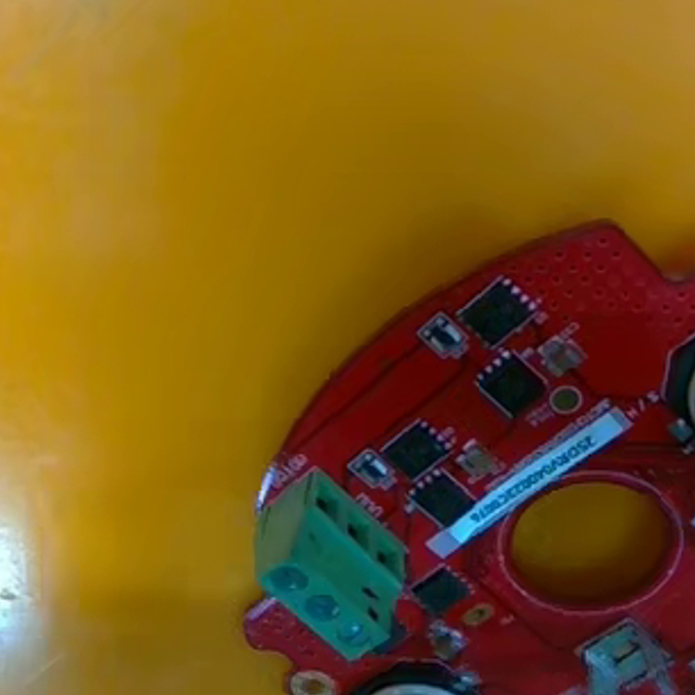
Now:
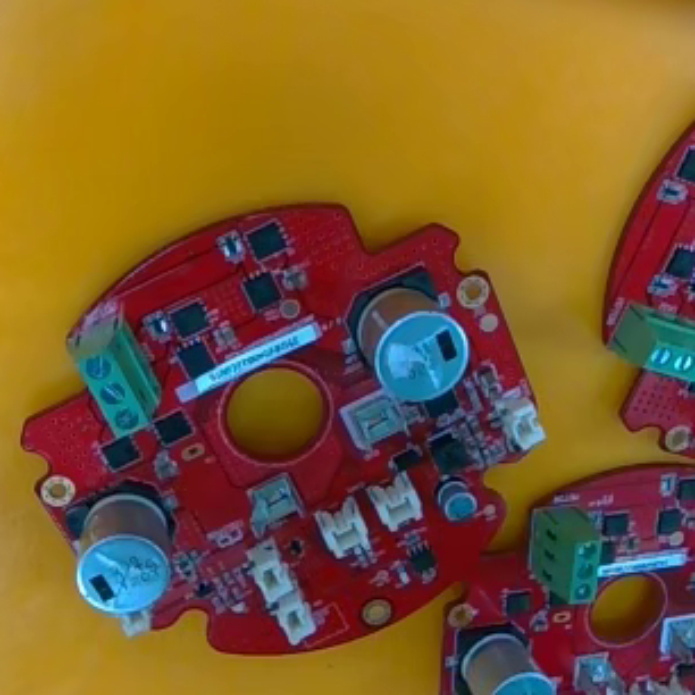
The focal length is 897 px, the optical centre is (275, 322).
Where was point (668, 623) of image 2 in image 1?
out of view
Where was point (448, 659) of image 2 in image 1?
out of view
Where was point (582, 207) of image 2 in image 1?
out of view
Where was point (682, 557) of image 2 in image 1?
out of view
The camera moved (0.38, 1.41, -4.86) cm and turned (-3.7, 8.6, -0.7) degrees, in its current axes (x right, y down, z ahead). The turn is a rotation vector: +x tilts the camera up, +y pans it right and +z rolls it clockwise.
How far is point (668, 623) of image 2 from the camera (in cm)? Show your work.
Match in image 1: out of view, so can't triangulate
Depth ~ 21.5 cm
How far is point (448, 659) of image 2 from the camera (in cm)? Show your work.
Match in image 1: out of view, so can't triangulate
Depth ~ 20.5 cm
